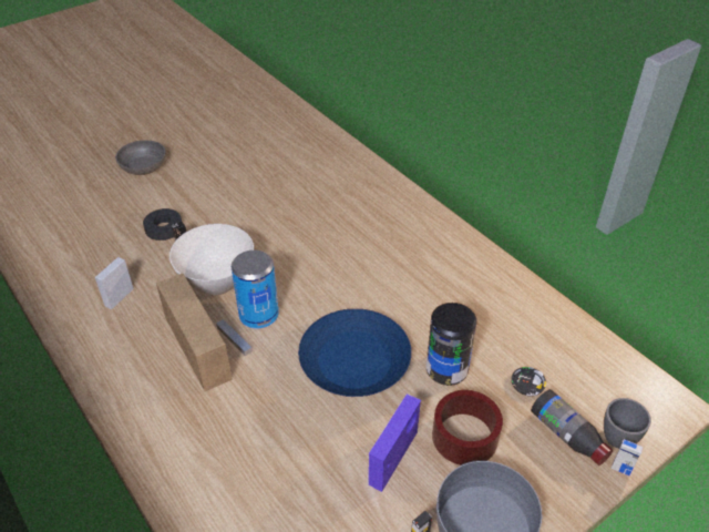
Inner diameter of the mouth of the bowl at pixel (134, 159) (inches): 3.7
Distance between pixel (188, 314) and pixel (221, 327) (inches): 3.5
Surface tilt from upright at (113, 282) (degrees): 0
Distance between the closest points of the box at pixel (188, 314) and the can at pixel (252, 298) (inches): 2.3
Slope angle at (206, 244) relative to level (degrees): 63
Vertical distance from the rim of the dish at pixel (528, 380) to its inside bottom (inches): 0.3
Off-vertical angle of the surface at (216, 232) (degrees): 17
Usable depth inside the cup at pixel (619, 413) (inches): 2.0
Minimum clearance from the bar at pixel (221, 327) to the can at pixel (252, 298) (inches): 0.8
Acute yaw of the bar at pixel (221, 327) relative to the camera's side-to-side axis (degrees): 48
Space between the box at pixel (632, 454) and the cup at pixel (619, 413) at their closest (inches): 0.6
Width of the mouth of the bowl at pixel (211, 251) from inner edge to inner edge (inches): 5.4
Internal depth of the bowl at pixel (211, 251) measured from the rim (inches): 2.5
